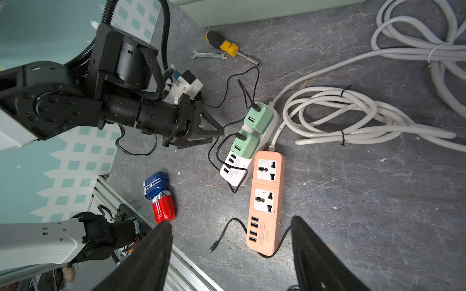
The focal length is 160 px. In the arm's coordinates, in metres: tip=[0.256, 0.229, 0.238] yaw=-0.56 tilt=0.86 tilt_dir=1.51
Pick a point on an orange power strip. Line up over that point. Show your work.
Orange power strip: at (265, 201)
Going straight down, the gripper lands at: (292, 204)
Offset right in the picture ≈ -0.039 m
Offset up in the picture ≈ 0.005 m
Picture right, in the arm's axes = (cos(yaw), sin(yaw)) = (cos(-0.56), sin(-0.56)) = (0.847, -0.531)
Picture up, in the arm's axes = (-sin(yaw), cos(yaw)) = (0.531, 0.847)
Move = offset right · picture right + offset up · picture up = -0.039 · (0.847, -0.531) + 0.005 · (0.531, 0.847) = (-0.030, 0.025) m
Goal = tip + move = (0.256, 0.229) + (-0.030, 0.025) = (0.226, 0.254) m
Distance to move = √((-0.030)² + 0.025²) = 0.039 m
Lined up before the move (within 0.02 m)? 0.039 ≥ 0.02, so no
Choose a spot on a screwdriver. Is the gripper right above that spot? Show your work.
Screwdriver: at (227, 46)
Going straight down, the gripper lands at: (292, 204)
Offset right in the picture ≈ -0.115 m
Offset up in the picture ≈ 0.335 m
Picture right, in the arm's axes = (cos(yaw), sin(yaw)) = (cos(-0.56), sin(-0.56)) = (0.847, -0.531)
Picture up, in the arm's axes = (-sin(yaw), cos(yaw)) = (0.531, 0.847)
Move = offset right · picture right + offset up · picture up = -0.115 · (0.847, -0.531) + 0.335 · (0.531, 0.847) = (0.080, 0.345) m
Goal = tip + move = (0.256, 0.229) + (0.080, 0.345) = (0.336, 0.574) m
Distance to move = √(0.080² + 0.345²) = 0.354 m
Lined up (within 0.02 m)? 0.354 ≥ 0.02, so no
